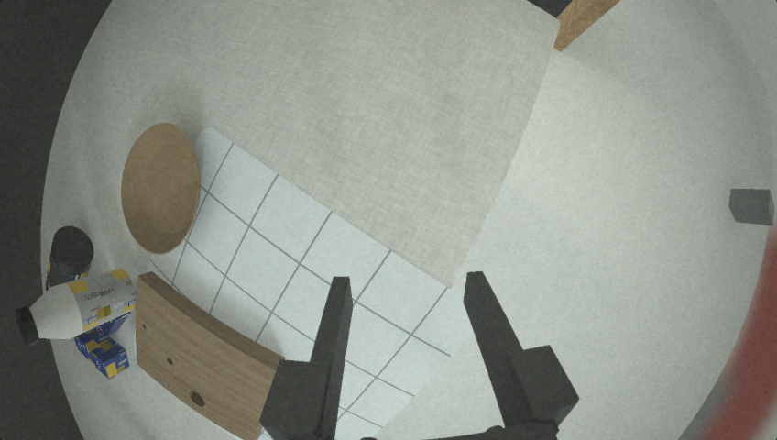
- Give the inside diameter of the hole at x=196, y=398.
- 2 centimeters.
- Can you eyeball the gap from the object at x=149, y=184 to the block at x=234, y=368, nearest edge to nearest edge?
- 3 centimeters.
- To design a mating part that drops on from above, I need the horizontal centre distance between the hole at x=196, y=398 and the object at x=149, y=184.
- 21 centimeters.
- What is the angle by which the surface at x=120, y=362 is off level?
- 90 deg.
